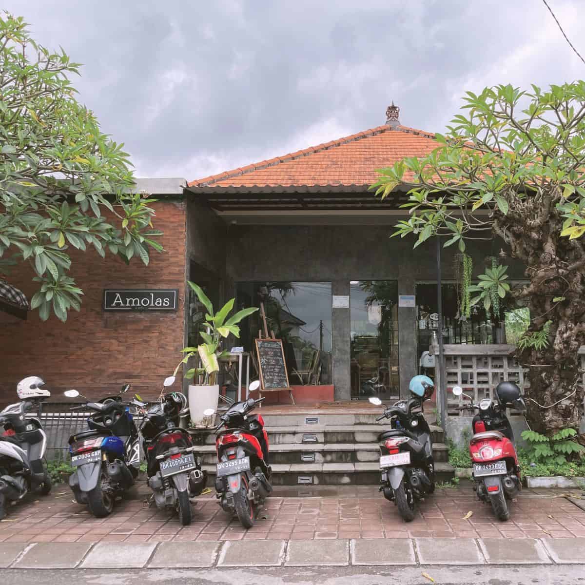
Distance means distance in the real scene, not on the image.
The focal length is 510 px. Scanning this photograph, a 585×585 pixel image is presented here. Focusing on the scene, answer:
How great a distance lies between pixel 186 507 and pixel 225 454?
606 mm

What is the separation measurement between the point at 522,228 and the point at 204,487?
4.64 m

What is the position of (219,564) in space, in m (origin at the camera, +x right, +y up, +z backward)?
(-0.58, -2.13, -4.03)

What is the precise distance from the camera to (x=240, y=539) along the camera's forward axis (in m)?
4.35

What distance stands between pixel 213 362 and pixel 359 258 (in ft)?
12.9

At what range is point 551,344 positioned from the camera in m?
5.88

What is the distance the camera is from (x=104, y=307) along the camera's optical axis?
7215mm

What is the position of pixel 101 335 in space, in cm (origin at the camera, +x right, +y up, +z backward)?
(-269, -60, -721)

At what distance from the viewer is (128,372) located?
23.4 feet

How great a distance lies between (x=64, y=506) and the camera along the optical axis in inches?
216

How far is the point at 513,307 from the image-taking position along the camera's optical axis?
8.74 meters

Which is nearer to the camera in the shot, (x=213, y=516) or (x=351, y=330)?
(x=213, y=516)

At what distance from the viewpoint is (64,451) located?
663 centimetres

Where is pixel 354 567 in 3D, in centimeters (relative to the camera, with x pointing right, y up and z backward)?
(47, -209, -390)

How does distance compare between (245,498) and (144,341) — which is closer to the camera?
(245,498)

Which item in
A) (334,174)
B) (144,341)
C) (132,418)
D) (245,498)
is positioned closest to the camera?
(245,498)

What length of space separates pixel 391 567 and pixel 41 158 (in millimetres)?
5656

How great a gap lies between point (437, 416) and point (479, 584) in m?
3.25

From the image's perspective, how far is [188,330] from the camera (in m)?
7.76

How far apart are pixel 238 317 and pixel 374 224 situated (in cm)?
351

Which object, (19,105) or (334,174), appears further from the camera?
(334,174)

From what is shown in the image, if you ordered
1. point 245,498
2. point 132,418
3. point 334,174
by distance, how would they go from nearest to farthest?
1. point 245,498
2. point 132,418
3. point 334,174

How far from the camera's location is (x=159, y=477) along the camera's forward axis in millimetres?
4898
